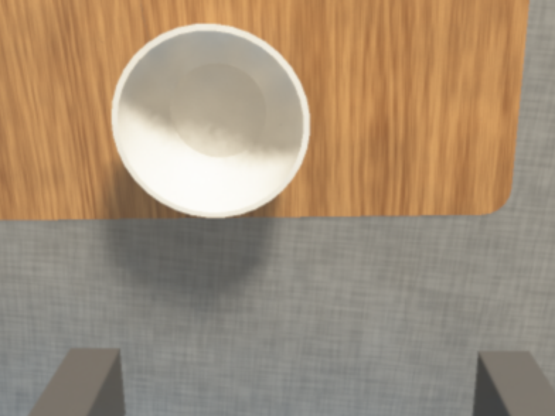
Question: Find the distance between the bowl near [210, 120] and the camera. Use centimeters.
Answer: Depth: 35.3 centimeters.

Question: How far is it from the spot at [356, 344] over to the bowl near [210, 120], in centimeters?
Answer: 17.3 centimeters or so.

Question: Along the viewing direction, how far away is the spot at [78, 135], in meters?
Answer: It's about 0.363 meters away.

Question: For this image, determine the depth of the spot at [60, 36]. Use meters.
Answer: Roughly 0.342 meters.

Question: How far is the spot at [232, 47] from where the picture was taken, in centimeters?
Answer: Depth: 32.8 centimeters.

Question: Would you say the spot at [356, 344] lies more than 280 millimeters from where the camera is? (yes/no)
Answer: Yes

